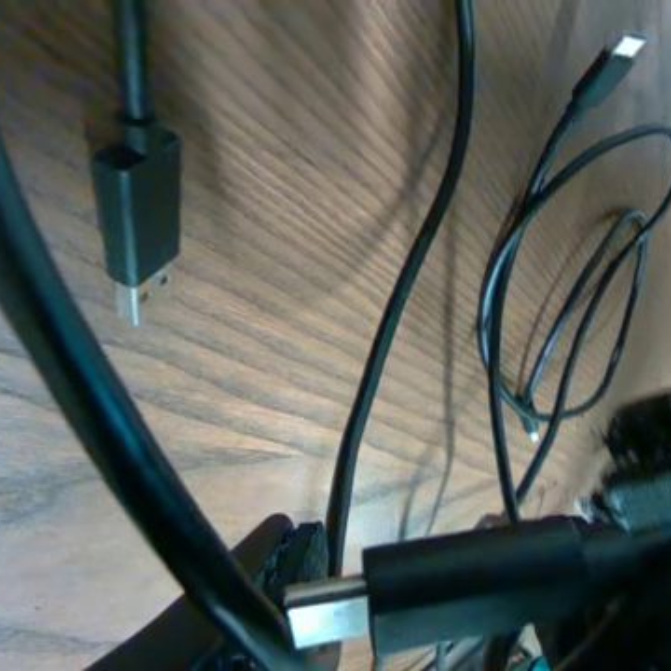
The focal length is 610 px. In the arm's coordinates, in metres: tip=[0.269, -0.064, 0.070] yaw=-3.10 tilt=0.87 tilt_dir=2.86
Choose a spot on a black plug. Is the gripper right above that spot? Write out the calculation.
Black plug: at (470, 567)
Spot straight below the gripper: (150, 324)
Offset right in the image: about -0.003 m
Offset up in the image: about 0.015 m, ignoring height (the point only appears below the landing spot because of the viewpoint)
Image right, in the arm's axes = (cos(yaw), sin(yaw)) = (cos(-3.10), sin(-3.10)) = (-0.999, -0.042)
Image up, in the arm's axes = (-sin(yaw), cos(yaw)) = (0.042, -0.999)
Move = offset right * image right + offset up * image up = -0.003 * (-0.999, -0.042) + 0.015 * (0.042, -0.999) = (0.004, -0.015) m
Target = tip + move = (0.269, -0.064) + (0.004, -0.015) = (0.273, -0.079) m
Distance to move = sqrt(0.004^2 + (-0.015)^2) = 0.016 m
Lined up (within 0.02 m)? 0.016 < 0.02, so yes
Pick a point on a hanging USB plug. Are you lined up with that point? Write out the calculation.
Hanging USB plug: at (138, 207)
Spot straight below the gripper: (150, 324)
Offset right in the image: about 0.003 m
Offset up in the image: about 0.031 m
Image right, in the arm's axes = (cos(yaw), sin(yaw)) = (cos(-3.10), sin(-3.10)) = (-0.999, -0.042)
Image up, in the arm's axes = (-sin(yaw), cos(yaw)) = (0.042, -0.999)
Move = offset right * image right + offset up * image up = 0.003 * (-0.999, -0.042) + 0.031 * (0.042, -0.999) = (-0.002, -0.031) m
Target = tip + move = (0.269, -0.064) + (-0.002, -0.031) = (0.267, -0.095) m
Distance to move = sqrt((-0.002)^2 + (-0.031)^2) = 0.031 m
Lined up (within 0.02 m)? 0.031 >= 0.02, so no
